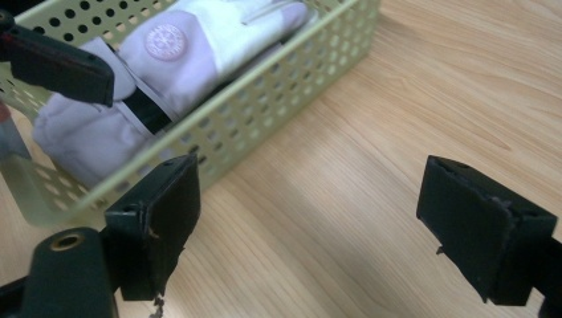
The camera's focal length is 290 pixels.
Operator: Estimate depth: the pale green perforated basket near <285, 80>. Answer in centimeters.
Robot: 20.8 centimeters
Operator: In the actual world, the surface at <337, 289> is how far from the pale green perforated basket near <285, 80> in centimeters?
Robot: 14.8 centimeters
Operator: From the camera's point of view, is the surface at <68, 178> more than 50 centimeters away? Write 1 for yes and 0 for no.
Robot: 0
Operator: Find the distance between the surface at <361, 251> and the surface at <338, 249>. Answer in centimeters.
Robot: 1.5 centimeters
